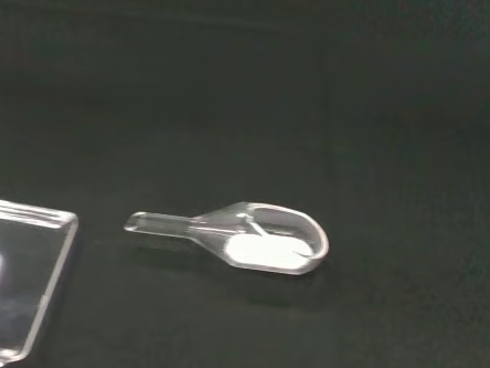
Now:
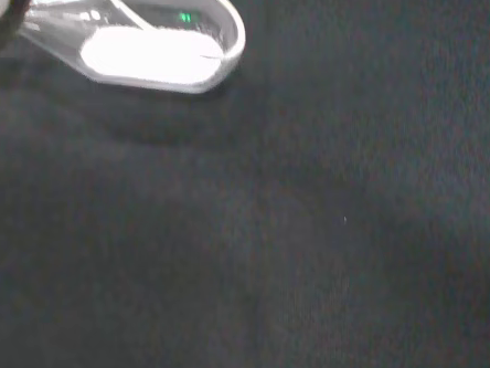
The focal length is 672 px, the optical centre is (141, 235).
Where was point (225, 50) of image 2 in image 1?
[314, 252]
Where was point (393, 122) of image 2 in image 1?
[418, 292]
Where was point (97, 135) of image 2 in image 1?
[239, 299]
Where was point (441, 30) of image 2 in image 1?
[443, 234]
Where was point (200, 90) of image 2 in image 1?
[299, 273]
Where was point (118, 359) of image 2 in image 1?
out of view
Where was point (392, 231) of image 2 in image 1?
[424, 360]
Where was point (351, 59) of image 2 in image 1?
[388, 252]
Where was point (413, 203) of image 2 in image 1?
[435, 343]
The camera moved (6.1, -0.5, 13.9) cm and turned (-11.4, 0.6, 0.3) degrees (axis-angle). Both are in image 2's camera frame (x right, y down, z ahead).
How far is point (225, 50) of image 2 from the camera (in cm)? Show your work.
Same point in image 1: (314, 252)
Lens distortion: small
Without the rotation = (314, 252) rotated by (11.4, -0.6, -0.3) degrees = (309, 116)
Disparity in x = 309 - 225 = 84 px
Pixels from centre = 309 - 141 = 168 px
Depth = (focal length * move right - pixels from centre * move ahead) / disparity = (672 * 6.1 - 168 * 13.9) / 84 = (4099.2 - 2335.2) / 84 = 1764 / 84 = 21.0 cm
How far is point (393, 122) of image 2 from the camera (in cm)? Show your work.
Same point in image 1: (418, 292)
Lens distortion: small
Without the rotation = (418, 292) rotated by (11.4, -0.6, -0.3) degrees = (411, 156)
Disparity in y = 156 - 122 = 34 px
Pixels from centre = 156 - 235 = -79 px
Depth = (focal length * move down - pixels from centre * move ahead) / disparity = (672 * (-0.5) - (-79) * 13.9) / 34 = (-336 - (-1098.1)) / 34 = 762.1 / 34 = 22.4 cm
